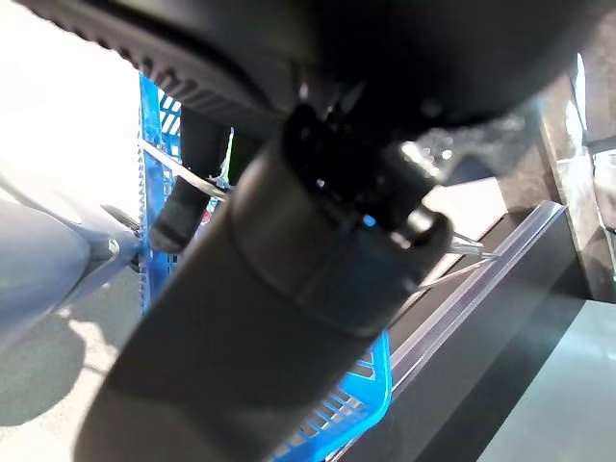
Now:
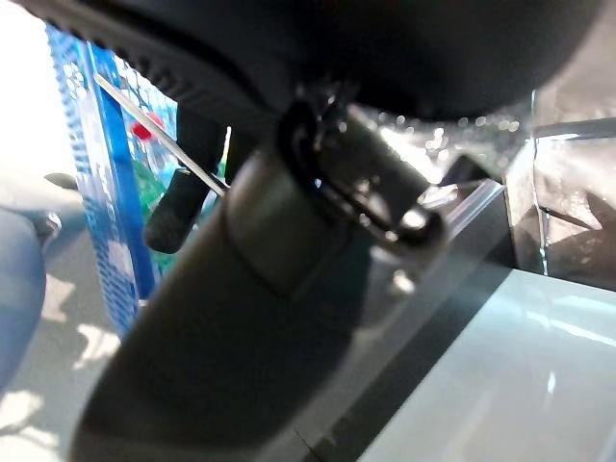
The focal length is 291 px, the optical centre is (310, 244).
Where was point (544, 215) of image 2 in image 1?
[612, 237]
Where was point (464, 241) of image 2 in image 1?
[526, 268]
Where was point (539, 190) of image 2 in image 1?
[604, 209]
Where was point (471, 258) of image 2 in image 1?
[536, 289]
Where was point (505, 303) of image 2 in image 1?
[581, 341]
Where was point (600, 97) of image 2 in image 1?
out of view
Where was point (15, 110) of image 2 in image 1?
[63, 147]
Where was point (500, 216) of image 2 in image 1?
[564, 239]
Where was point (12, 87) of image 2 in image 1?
[61, 126]
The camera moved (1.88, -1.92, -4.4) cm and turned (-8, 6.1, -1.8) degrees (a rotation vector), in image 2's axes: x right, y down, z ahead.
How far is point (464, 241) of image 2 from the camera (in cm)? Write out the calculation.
In image 1: (526, 268)
Lens distortion: small
Without the rotation = (526, 268) rotated by (8, -6.1, 1.8) degrees = (481, 233)
Shift in x = 481 - 464 = 17 px
Pixels from centre = 481 - 310 = 171 px
Depth = (focal length * move right - pixels from centre * move ahead) / shift = (291 * 1.88 - 171 * (-4.4)) / 17 = (547.08 - (-752.4)) / 17 = 1299.48 / 17 = 76.4 cm
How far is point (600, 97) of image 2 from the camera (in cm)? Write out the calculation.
In image 1: out of view, so can't triangulate
Estimated depth ~ 69.4 cm
